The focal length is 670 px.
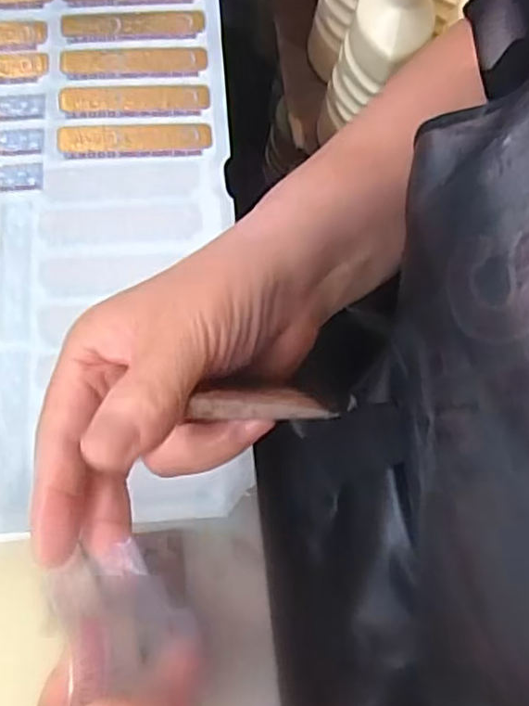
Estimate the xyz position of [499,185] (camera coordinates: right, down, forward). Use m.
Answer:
(0.082, -0.060, 0.236)

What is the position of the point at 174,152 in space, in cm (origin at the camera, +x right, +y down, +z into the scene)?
(-5.5, -12.4, 40.0)

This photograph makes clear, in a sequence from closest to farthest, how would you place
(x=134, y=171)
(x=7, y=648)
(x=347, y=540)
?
1. (x=7, y=648)
2. (x=347, y=540)
3. (x=134, y=171)

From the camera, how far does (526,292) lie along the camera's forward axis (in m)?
0.219

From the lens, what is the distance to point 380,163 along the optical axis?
289 mm

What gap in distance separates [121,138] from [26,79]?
7.5 cm

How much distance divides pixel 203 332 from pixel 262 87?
99.4 centimetres

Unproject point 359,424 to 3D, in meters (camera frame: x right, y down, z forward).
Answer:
(0.047, 0.034, 0.342)

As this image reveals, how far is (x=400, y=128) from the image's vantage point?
0.306m

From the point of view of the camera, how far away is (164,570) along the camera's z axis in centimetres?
31.1

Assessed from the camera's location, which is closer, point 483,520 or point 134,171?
point 483,520

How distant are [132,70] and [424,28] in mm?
265

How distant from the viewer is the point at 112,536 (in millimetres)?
235

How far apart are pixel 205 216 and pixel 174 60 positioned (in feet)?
0.367

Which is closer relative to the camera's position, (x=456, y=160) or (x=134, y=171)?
(x=456, y=160)

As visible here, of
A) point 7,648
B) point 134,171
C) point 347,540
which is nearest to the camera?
point 7,648

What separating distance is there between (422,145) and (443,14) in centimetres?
45.0

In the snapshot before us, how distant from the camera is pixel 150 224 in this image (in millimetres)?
385

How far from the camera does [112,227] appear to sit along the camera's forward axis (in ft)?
1.252

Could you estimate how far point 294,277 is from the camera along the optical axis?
25.5 cm

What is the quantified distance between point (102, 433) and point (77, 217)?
21.9 centimetres

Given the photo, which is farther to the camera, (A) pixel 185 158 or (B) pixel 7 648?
(A) pixel 185 158

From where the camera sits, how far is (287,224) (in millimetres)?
257
